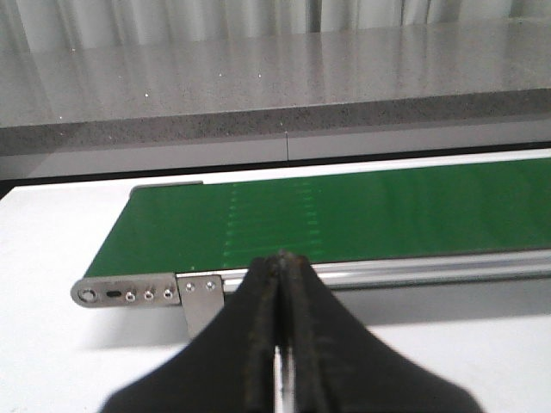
(1) How far back from the lens is the point at (x=6, y=235) (m)?
Solution: 0.516 m.
(2) What's the camera's distance to the point at (x=106, y=320) (m)?
Solution: 0.381 m.
(3) What distance separates the point at (x=516, y=76) from the camera (m)?
Solution: 0.673 m.
(4) what depth is the point at (x=501, y=199) at
(in m)
Solution: 0.395 m.
(5) need distance the point at (x=503, y=323) to the point at (x=393, y=272)
(in m)
Solution: 0.108 m.
